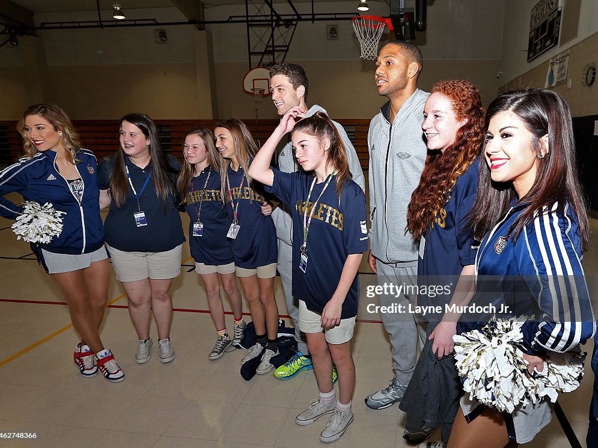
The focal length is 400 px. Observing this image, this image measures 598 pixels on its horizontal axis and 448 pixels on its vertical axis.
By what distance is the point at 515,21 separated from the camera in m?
12.2

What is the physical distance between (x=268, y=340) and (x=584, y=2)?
350 inches

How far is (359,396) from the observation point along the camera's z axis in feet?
8.88

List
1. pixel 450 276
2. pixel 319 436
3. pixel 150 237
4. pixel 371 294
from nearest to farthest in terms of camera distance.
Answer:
1. pixel 450 276
2. pixel 319 436
3. pixel 150 237
4. pixel 371 294

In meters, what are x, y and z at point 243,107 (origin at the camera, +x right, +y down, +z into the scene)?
(-2.19, -4.60, 15.87)

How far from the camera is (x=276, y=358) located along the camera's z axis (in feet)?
9.85

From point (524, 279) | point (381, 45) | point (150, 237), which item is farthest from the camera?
point (381, 45)

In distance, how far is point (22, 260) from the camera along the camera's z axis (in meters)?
5.78

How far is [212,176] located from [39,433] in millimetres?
1938

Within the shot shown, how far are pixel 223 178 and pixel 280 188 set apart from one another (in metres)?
0.76

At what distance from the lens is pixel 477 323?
1.54 metres

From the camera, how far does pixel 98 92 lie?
16.4m

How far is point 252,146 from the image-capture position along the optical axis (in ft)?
9.76

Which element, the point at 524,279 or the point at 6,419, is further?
the point at 6,419

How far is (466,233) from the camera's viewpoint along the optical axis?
5.46 ft

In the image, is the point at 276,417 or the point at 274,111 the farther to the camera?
the point at 274,111

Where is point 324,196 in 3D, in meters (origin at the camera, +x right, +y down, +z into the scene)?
(0.13, -0.15, 2.11)

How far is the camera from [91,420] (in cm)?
250

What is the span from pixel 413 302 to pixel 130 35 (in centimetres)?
1716

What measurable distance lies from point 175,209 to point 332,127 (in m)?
1.53

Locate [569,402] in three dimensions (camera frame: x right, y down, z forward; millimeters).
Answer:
(1733, 1142, 2579)

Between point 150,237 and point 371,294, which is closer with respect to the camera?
point 150,237

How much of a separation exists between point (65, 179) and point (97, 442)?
1656mm
